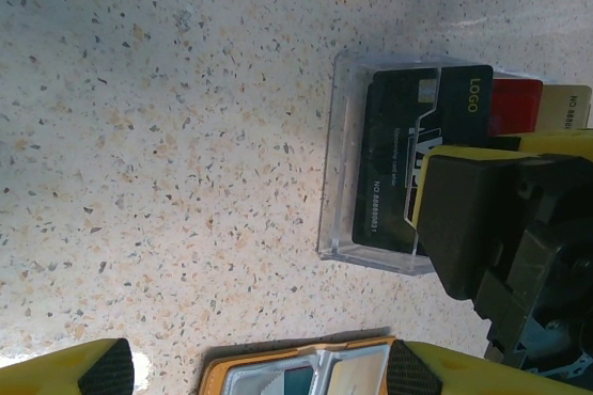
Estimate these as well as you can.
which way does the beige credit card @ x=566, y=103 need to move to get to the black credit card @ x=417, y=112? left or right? left
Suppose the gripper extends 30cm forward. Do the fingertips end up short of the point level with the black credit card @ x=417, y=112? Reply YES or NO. NO
